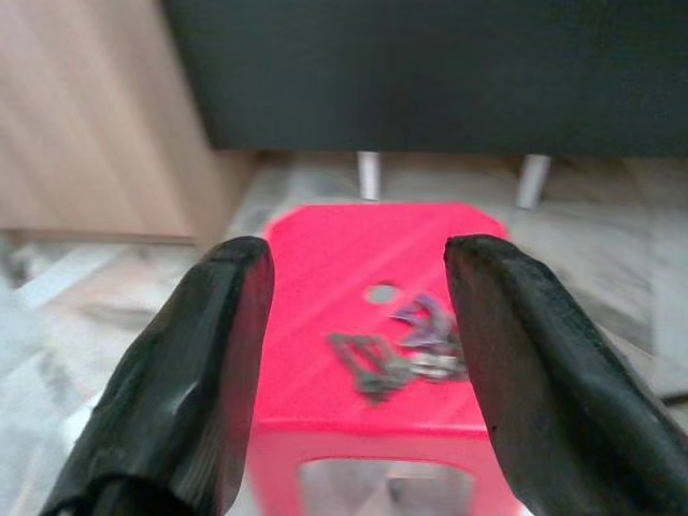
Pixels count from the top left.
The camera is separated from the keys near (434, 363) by 34 cm.
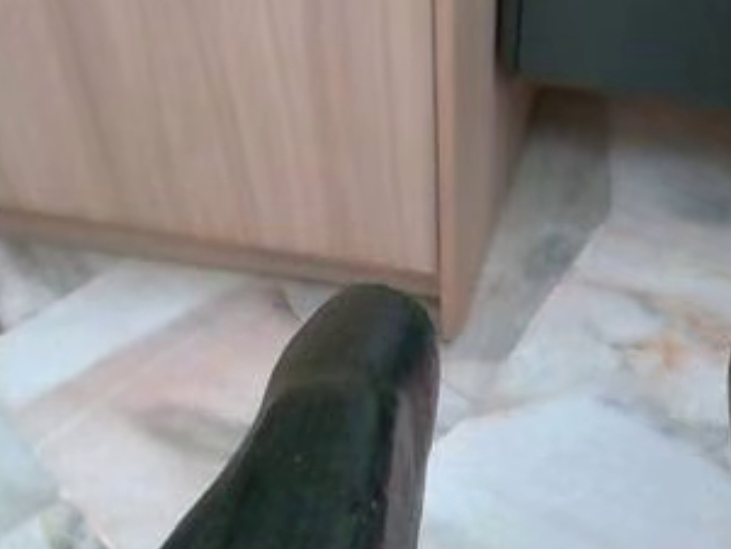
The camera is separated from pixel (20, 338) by 106 cm.
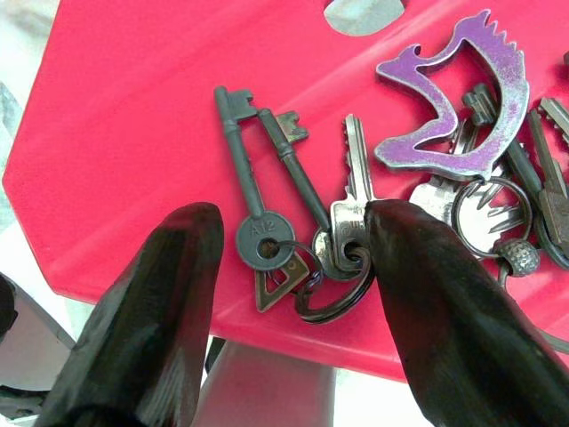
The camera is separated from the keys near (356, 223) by 11 cm.
